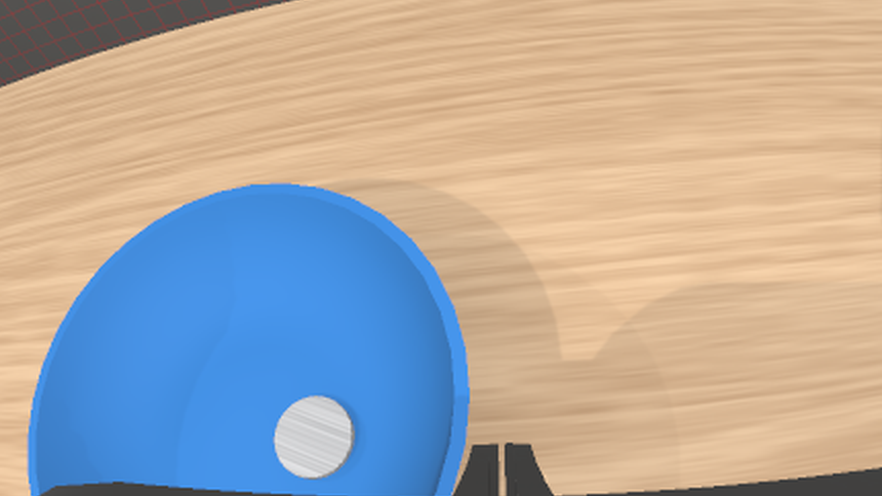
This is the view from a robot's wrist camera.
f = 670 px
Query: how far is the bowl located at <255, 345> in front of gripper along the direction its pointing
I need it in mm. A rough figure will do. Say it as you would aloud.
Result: sixty-two millimetres
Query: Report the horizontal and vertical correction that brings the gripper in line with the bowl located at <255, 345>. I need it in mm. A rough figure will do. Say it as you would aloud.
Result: left sixty-three millimetres, up two millimetres
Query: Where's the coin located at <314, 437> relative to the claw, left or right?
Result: left
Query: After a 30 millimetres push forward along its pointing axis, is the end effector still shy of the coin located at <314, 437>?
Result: yes
